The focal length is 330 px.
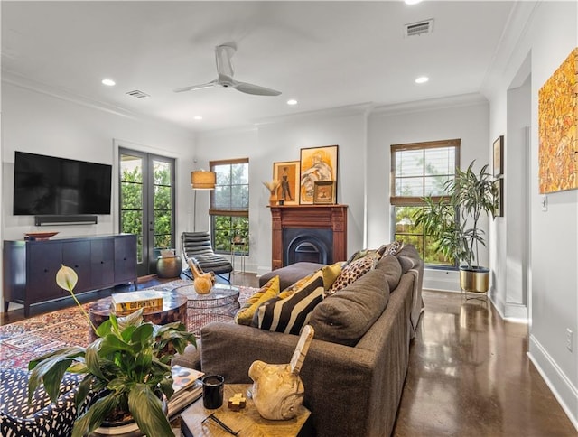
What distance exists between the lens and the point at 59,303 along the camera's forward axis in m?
4.30

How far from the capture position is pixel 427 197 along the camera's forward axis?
5.01m

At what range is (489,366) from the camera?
102 inches

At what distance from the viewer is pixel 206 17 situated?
289 centimetres

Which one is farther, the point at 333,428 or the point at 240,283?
the point at 240,283

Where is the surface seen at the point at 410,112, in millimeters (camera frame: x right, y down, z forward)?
(1961, -1713, 5258)

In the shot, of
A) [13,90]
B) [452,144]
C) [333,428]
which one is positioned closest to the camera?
[333,428]

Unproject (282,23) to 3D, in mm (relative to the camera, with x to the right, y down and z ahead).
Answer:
(-62, -1794, 3002)

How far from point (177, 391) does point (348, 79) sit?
162 inches

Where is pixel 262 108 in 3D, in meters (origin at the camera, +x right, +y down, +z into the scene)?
(-0.45, -1.84, 5.46)

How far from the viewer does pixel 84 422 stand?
2.48ft

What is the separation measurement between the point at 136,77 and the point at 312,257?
3698 mm

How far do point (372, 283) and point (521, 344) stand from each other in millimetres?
2256

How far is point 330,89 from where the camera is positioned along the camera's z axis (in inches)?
182

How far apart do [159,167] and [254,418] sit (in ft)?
19.6

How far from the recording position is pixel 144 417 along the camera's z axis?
72 cm

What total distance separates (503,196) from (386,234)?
186 centimetres

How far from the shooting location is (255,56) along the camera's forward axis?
3.62m

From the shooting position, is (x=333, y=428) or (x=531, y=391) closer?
(x=333, y=428)

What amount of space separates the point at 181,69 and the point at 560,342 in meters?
4.45

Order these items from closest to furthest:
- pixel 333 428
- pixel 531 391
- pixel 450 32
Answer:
pixel 333 428 < pixel 531 391 < pixel 450 32

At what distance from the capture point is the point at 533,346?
2680 mm

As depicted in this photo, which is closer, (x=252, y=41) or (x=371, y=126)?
(x=252, y=41)
